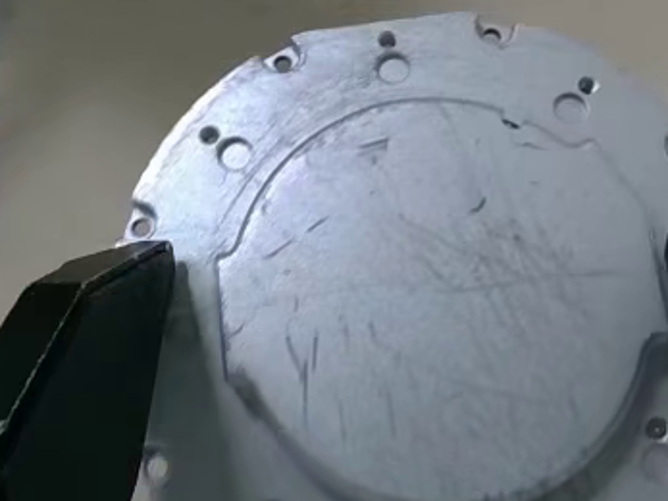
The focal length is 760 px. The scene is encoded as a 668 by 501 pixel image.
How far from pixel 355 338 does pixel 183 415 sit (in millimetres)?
23

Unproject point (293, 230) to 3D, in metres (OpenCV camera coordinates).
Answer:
(-0.005, -0.003, 0.099)

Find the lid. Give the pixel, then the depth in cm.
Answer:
(428, 295), 9.5 cm

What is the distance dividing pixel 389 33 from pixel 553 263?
38 mm

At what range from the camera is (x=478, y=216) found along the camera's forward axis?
9.8 cm

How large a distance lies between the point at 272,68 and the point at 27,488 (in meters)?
0.063

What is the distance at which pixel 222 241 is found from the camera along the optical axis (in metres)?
0.099

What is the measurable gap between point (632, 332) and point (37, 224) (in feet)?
0.391

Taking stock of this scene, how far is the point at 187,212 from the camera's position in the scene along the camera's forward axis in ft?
0.331

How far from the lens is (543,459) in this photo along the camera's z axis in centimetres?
9.0

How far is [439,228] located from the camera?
0.097 metres

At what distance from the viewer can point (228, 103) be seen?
4.08 inches

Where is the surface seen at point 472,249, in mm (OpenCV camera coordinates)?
(18, 0, 97)

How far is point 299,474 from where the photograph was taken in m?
0.091

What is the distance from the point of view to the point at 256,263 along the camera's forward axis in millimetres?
98
